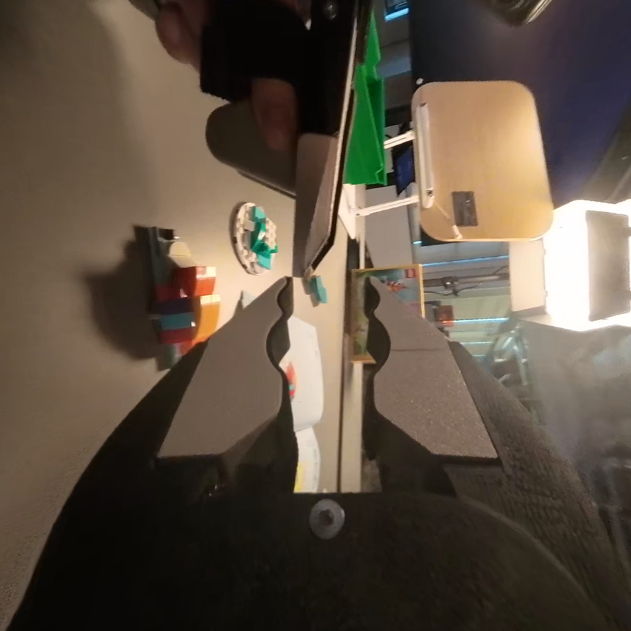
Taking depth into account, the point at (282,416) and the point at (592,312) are 59.9 centimetres apart.
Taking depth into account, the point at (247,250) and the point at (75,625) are 23.6 centimetres apart.
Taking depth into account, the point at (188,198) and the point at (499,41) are 160.3 centimetres apart.
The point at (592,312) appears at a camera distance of 46.6 centimetres.
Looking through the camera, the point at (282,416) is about 7.4 centimetres away.
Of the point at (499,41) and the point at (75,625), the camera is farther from the point at (499,41).
